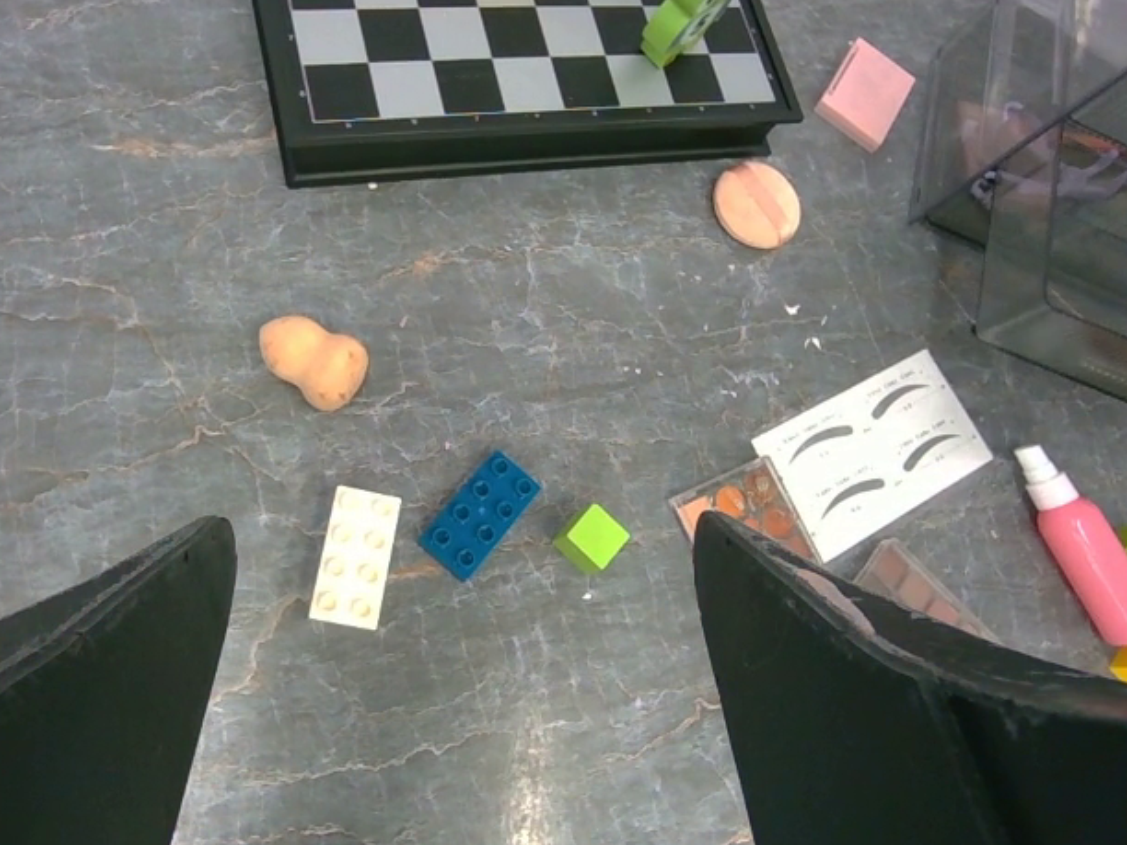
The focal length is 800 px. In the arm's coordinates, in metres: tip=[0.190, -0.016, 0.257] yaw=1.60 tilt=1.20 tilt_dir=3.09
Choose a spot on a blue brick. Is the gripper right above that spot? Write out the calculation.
Blue brick: at (483, 509)
Spot straight below the gripper: (358, 624)
Error right in the picture ≈ 0.062 m
Error up in the picture ≈ 0.059 m
Picture right, in the arm's axes = (cos(yaw), sin(yaw)) = (cos(1.60), sin(1.60)) = (-0.029, 1.000)
Picture up, in the arm's axes = (-sin(yaw), cos(yaw)) = (-1.000, -0.029)
Move = error right * picture right + error up * picture up = 0.062 * (-0.029, 1.000) + 0.059 * (-1.000, -0.029) = (-0.061, 0.060) m
New position = tip + move = (0.190, -0.016) + (-0.061, 0.060) = (0.129, 0.044) m
Distance to move = sqrt((-0.061)^2 + 0.060^2) = 0.086 m
Lined up (within 0.02 m)? 0.086 >= 0.02, so no
